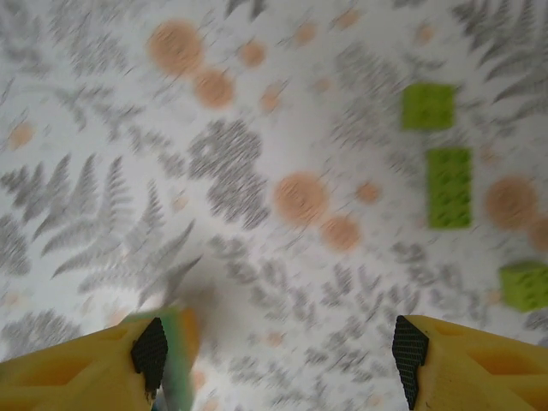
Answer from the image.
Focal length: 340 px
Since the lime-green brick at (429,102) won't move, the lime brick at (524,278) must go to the left in the image to meet it.
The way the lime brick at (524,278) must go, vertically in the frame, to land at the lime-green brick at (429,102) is up.
